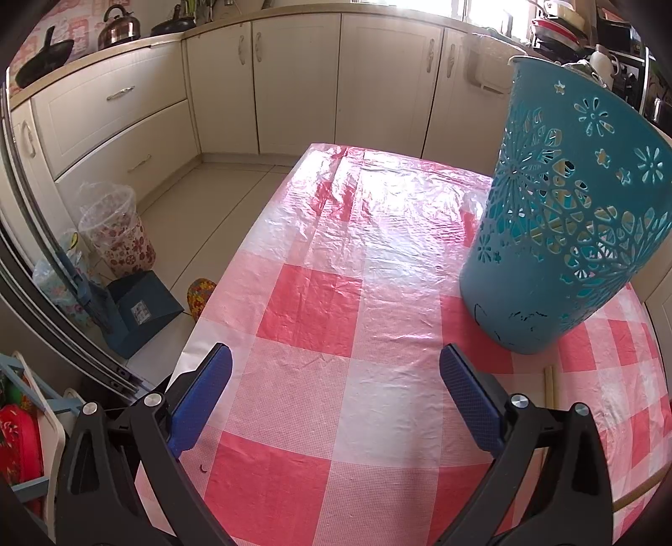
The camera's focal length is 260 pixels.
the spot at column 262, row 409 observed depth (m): 0.112
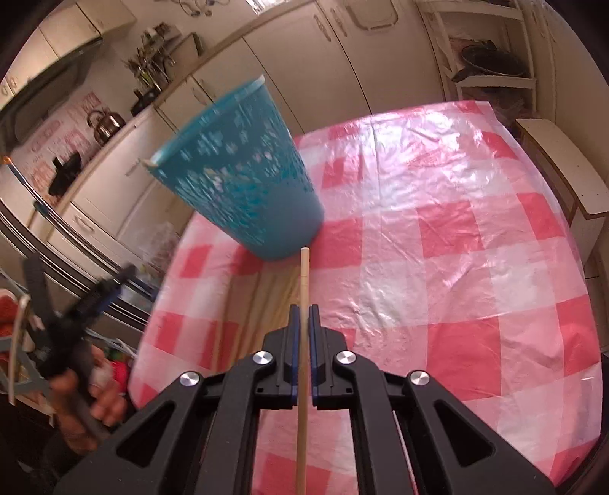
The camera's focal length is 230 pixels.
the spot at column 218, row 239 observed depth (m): 0.329
